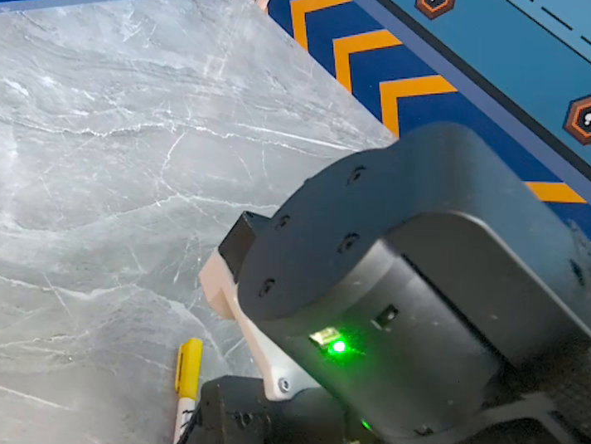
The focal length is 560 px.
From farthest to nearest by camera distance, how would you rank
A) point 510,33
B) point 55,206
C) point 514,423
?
point 510,33, point 55,206, point 514,423

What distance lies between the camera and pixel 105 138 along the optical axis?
0.45m

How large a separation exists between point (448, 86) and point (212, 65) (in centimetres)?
26.9

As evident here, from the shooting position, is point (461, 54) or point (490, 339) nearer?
point (490, 339)

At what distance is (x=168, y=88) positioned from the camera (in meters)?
0.54

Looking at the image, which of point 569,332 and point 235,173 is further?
point 235,173

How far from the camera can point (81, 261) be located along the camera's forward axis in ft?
1.18

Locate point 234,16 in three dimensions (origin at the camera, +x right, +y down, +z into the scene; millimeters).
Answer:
(-80, -229, 690)

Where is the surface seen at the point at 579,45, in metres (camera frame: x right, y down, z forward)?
(0.246, -0.150, 0.629)

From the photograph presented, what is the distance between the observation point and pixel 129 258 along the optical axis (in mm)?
384

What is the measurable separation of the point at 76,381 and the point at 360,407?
0.21m

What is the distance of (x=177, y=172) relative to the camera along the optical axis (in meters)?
0.47

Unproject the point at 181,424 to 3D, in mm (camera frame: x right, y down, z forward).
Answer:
(-69, 114, 323)

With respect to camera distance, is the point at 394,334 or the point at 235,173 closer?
the point at 394,334

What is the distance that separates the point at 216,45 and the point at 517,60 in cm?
30.1

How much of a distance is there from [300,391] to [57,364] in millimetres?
158

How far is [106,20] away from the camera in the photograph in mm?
560

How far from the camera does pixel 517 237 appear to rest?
0.458 feet

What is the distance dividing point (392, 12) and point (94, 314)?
52.5cm

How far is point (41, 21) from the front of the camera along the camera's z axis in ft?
1.66

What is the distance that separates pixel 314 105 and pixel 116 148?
26.0cm

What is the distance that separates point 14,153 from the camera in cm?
38.8

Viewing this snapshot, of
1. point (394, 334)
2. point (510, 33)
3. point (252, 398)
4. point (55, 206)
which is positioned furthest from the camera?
point (510, 33)
